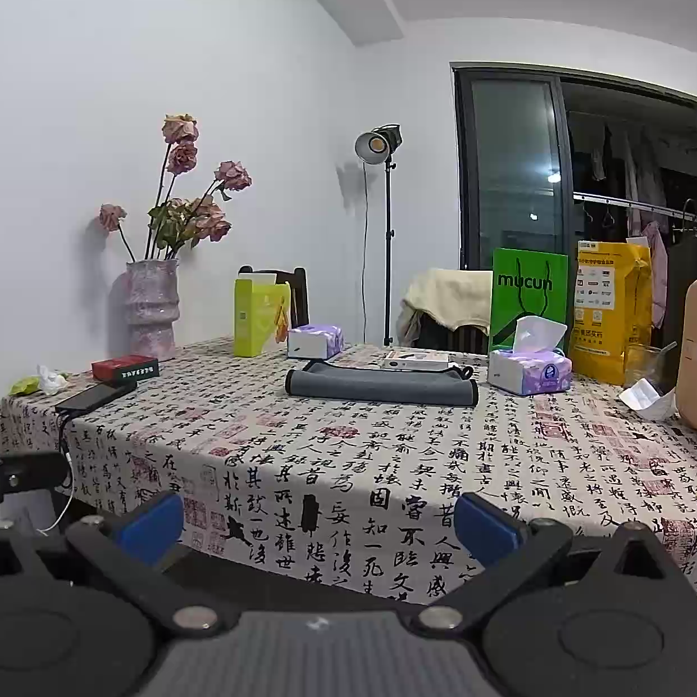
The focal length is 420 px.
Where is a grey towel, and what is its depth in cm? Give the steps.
Pixel: (451, 388)
Opposite edges: (286, 379), (477, 387)
Apparent size = √((477 − 286)² + (387 − 379)²) = 191 px
Physical size ≈ 29.5 cm
Distance = focal length × physical size ÷ apparent size = 420 × 29.5 ÷ 191 = 64.9 cm
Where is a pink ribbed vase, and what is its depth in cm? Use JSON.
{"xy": [151, 304], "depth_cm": 89.2}
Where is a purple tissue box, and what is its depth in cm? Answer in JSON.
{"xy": [532, 373], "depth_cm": 65.1}
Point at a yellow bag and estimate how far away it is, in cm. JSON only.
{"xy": [614, 284], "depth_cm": 71.6}
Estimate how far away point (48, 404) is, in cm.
60.8
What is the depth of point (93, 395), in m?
0.630
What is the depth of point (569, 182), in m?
1.883
